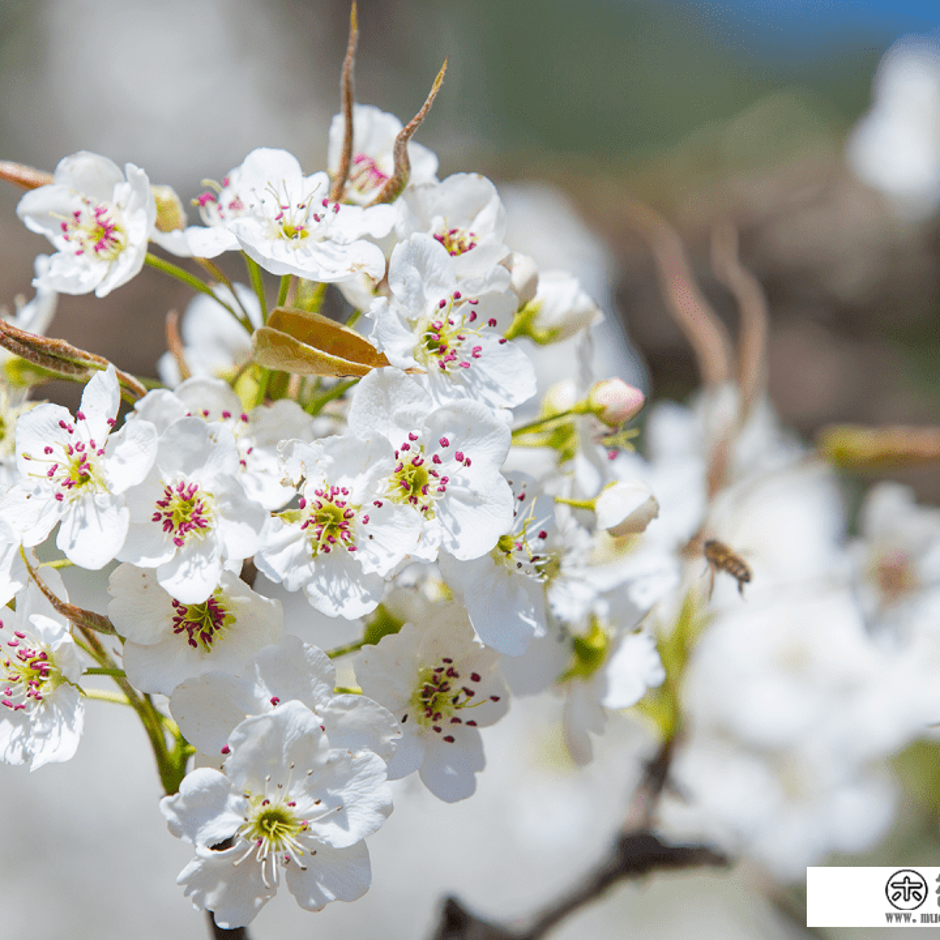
**Question:** Nearer to camera: the green stem @ column 144, row 713, or the curled dry leaf @ column 935, row 443?
**Answer:** the green stem

